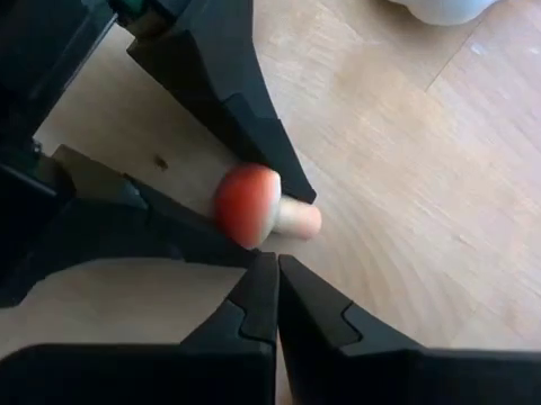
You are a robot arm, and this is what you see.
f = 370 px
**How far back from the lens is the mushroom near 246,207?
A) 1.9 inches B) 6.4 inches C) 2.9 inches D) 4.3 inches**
D

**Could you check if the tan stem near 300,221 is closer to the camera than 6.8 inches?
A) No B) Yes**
B

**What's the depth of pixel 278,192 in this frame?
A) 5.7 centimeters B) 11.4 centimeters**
B

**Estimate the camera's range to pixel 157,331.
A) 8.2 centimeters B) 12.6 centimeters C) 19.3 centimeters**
B

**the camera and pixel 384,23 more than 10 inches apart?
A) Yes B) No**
B

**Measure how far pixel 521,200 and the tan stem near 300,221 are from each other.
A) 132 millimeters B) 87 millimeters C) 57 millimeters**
B

